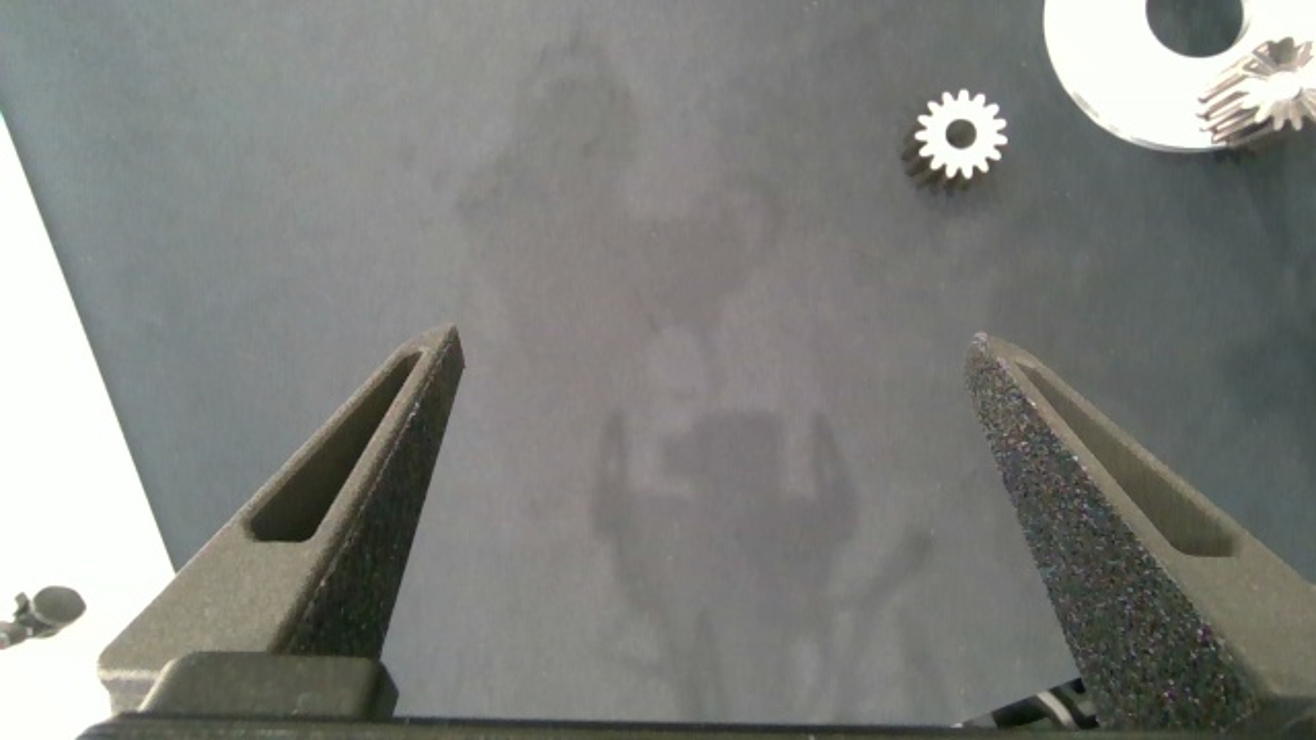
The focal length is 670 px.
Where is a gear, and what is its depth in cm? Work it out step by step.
Position in the image: (953, 146)
Edges: (911, 137), (1004, 137)
Apparent size = 1004 - 911 = 93 px
Actual size ≈ 4.3 cm
Distance from the camera = focal length · actual size / apparent size = 670 · 4.3 / 93 = 31.0 cm
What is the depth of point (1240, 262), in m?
0.33
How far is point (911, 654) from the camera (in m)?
0.34
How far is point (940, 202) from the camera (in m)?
0.34
